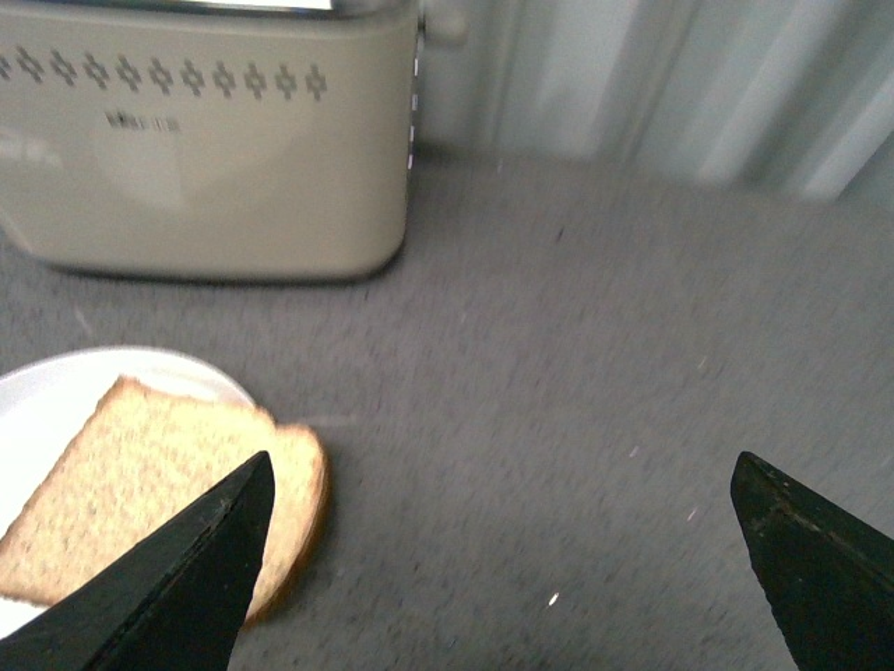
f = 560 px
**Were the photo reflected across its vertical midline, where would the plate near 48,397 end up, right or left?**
right

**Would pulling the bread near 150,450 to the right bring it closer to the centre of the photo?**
yes

